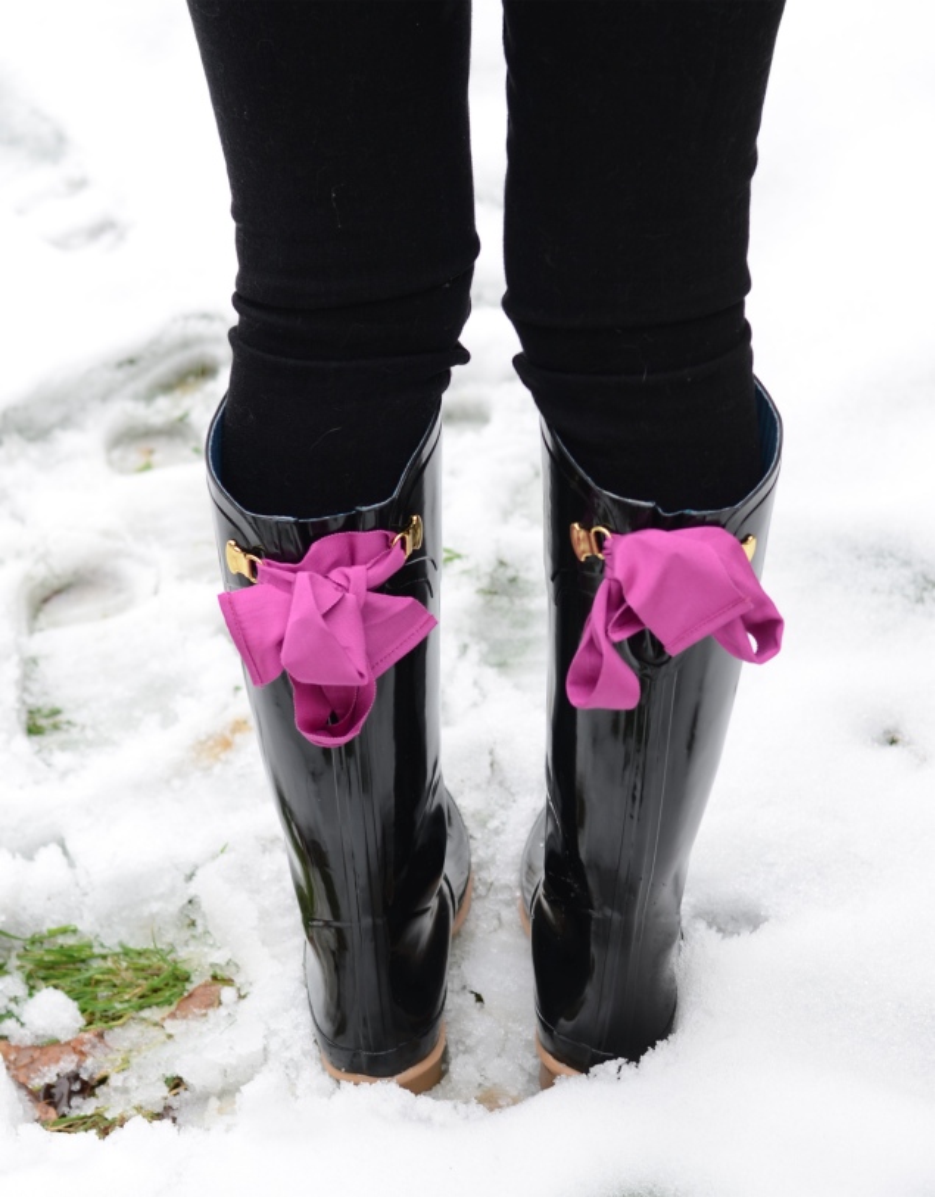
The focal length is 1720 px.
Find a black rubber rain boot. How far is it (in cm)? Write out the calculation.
Pixel: (627, 769)
Edges: (586, 1069), (757, 392)
Apparent size = √((757 - 586)² + (1069 - 392)²) = 698 px
True size ≈ 36.7 cm
Distance = focal length × true size / apparent size = 1720 × 36.7 / 698 = 90.4 cm
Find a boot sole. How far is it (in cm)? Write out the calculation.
Pixel: (435, 1059)
Edges: (393, 1082), (473, 873)
Apparent size = √((473 - 393)² + (1082 - 873)²) = 224 px
True size ≈ 12.8 cm
Distance = focal length × true size / apparent size = 1720 × 12.8 / 224 = 98.3 cm
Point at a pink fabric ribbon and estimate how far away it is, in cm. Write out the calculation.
Pixel: (669, 608)
Edges: (569, 669), (751, 567)
Apparent size = √((751 - 569)² + (669 - 567)²) = 209 px
True size ≈ 9.6 cm
Distance = focal length × true size / apparent size = 1720 × 9.6 / 209 = 79.0 cm
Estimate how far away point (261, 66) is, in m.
0.745
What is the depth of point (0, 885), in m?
1.075
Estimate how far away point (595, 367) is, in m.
0.800
